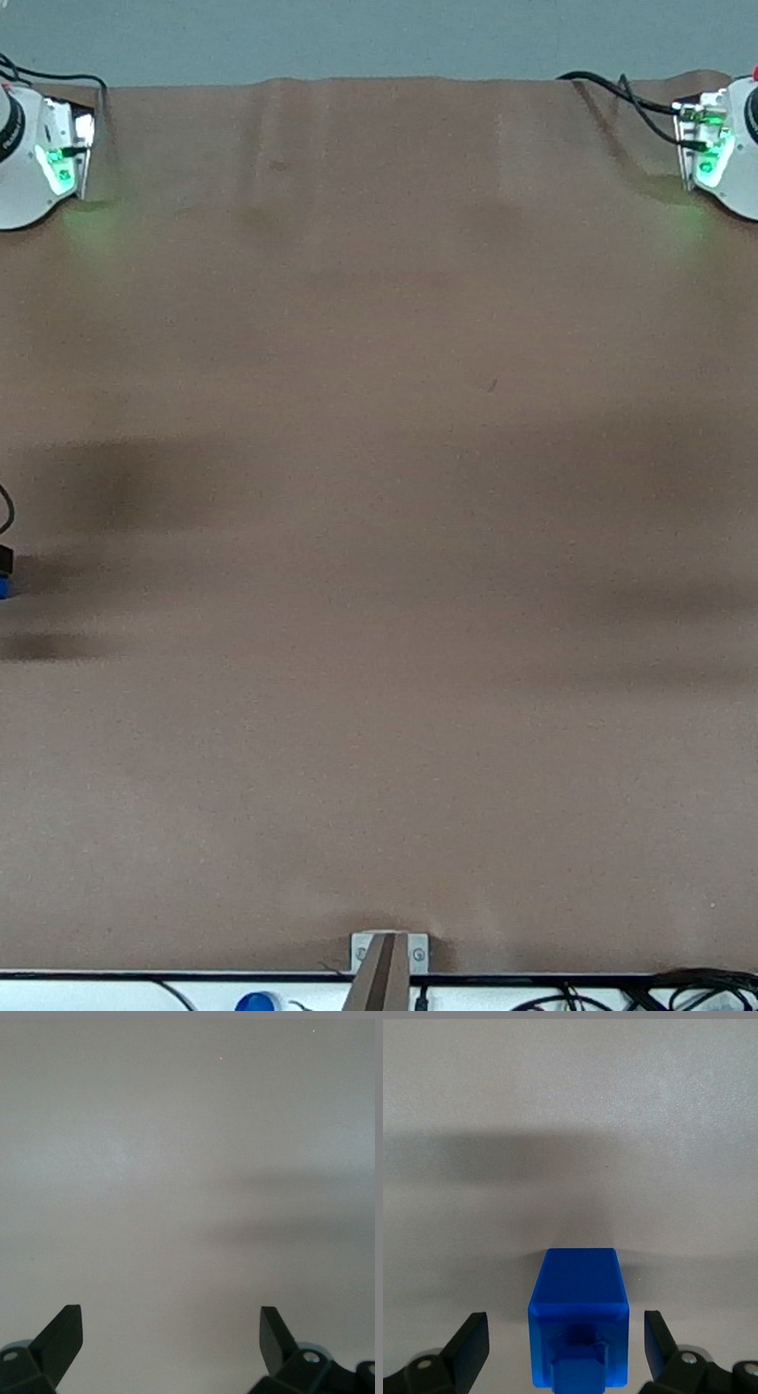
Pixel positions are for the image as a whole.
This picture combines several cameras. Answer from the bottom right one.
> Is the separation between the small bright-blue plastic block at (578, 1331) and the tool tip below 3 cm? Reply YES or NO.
YES
